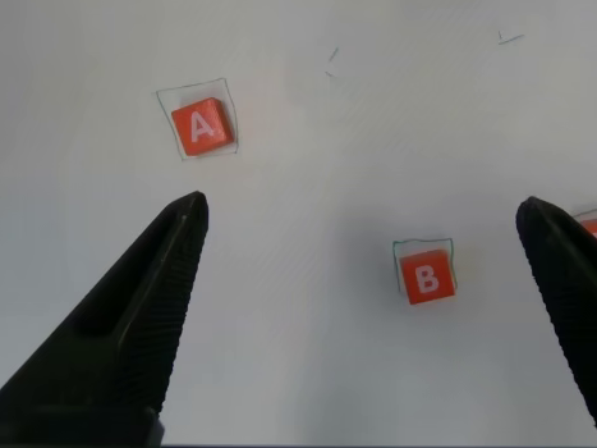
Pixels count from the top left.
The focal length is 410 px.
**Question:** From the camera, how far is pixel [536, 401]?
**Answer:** Approximately 0.276 metres.

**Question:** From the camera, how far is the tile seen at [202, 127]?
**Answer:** Approximately 0.269 metres.

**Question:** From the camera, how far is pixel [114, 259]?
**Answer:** Approximately 0.307 metres.

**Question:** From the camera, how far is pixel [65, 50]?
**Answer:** Approximately 0.291 metres.

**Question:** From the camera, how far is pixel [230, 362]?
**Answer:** Approximately 0.304 metres.

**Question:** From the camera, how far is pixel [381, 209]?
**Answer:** Approximately 0.275 metres.

